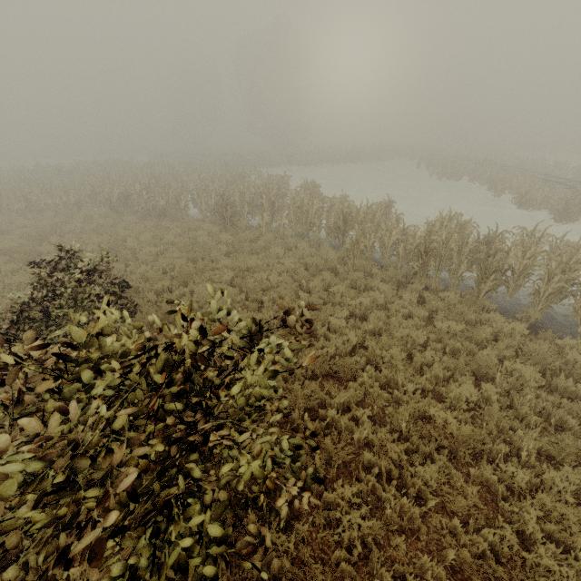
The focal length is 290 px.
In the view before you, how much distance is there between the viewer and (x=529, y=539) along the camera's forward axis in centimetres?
381

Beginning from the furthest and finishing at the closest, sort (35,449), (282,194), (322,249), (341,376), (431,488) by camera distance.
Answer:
(282,194) > (322,249) > (341,376) > (431,488) > (35,449)

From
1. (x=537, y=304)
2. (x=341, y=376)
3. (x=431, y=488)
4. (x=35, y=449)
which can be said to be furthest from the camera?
(x=537, y=304)

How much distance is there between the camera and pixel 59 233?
1514cm

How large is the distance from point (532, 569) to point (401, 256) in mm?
8530

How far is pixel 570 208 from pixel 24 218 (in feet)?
102

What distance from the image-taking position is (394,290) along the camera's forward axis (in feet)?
29.7

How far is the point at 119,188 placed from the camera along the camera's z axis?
64.9ft

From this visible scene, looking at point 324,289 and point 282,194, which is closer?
point 324,289

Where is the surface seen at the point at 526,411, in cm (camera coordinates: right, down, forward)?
(441, 227, 544)

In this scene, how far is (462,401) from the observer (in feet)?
18.3

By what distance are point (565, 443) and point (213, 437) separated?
18.0ft

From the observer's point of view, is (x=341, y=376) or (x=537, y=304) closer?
(x=341, y=376)

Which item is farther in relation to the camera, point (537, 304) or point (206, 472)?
point (537, 304)

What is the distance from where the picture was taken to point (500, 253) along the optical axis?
8.64 metres

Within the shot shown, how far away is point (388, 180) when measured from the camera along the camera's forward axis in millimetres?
30516

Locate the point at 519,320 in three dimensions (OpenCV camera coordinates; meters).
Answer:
(6.26, 0.81, 7.93)

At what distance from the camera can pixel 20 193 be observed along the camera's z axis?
18797 millimetres

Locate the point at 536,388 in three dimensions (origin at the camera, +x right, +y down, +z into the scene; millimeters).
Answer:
(4874, 1955, 5766)

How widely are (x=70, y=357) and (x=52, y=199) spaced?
22.8m
